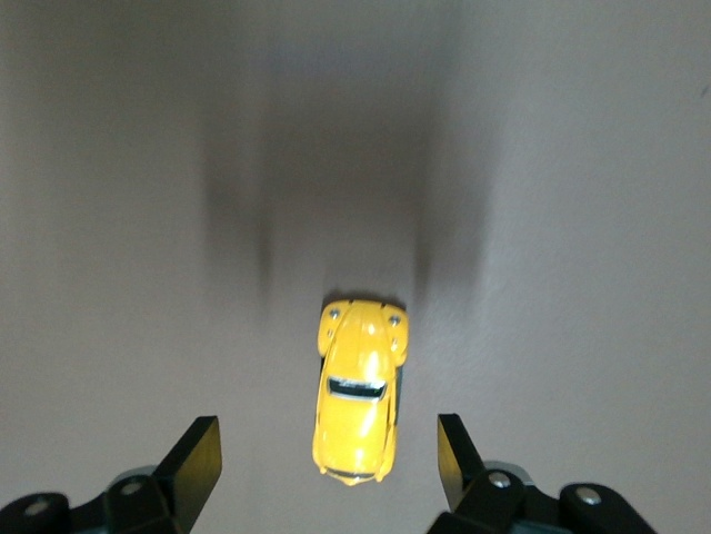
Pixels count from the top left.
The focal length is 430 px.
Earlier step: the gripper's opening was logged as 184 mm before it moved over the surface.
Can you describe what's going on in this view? A small yellow toy car rests on a plain grey surface, seen from above. Two dark gripper fingers reach in from the bottom corners, one on each side of it, and soft shadows fall across the surface above the car.
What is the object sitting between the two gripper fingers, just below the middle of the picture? A yellow toy car
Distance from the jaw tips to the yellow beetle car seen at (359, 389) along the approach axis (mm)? 39 mm.
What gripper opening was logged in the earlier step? The logged gripper opening was 184 mm.
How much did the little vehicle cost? I can't tell its price from a photo.
